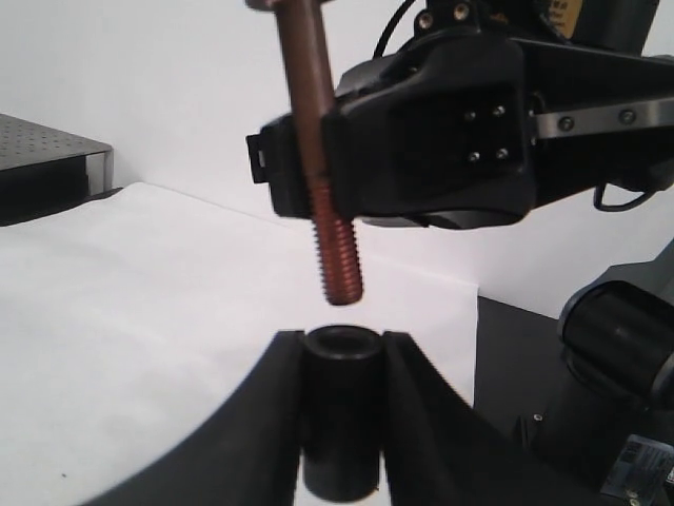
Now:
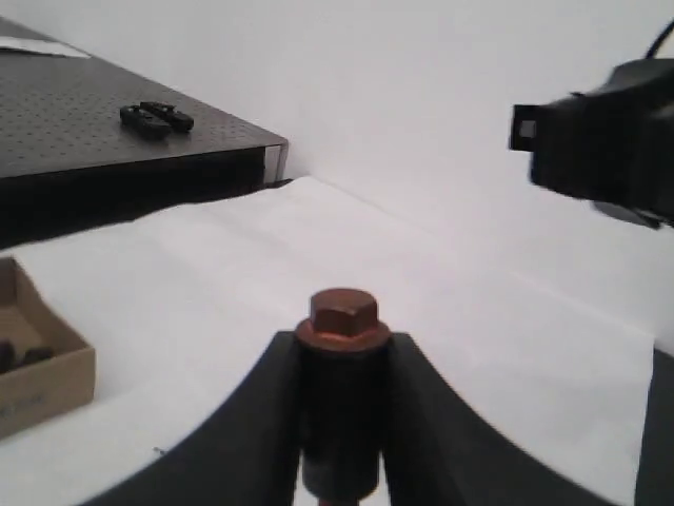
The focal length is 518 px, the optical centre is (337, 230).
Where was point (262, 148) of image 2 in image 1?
[82, 157]
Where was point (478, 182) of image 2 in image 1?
hidden
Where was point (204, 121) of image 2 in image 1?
[9, 135]
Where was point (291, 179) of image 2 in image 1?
[121, 187]
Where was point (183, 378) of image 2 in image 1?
[9, 412]
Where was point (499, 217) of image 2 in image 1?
hidden
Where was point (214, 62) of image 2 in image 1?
[11, 69]
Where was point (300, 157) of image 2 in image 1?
[127, 163]
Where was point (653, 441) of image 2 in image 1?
[484, 372]
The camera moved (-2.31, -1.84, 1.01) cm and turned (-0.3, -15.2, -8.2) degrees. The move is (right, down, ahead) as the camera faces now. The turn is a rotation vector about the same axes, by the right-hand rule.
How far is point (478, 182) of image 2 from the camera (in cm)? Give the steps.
In image 1: hidden, so can't triangulate
Estimated depth ≈ 70.2 cm
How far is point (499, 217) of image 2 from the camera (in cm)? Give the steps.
In image 1: hidden, so can't triangulate
Estimated depth ≈ 69.7 cm
